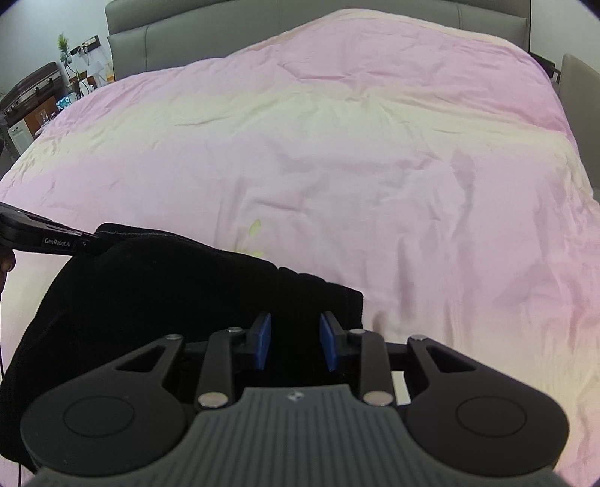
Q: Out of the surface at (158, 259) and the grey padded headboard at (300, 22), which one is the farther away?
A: grey padded headboard at (300, 22)
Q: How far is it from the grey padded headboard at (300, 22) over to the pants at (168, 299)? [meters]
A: 1.027
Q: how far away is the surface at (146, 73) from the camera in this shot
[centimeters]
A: 74.0
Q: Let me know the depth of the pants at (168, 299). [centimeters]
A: 18.2
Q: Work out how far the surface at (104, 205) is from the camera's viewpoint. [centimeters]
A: 36.2
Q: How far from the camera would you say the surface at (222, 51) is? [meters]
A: 0.845
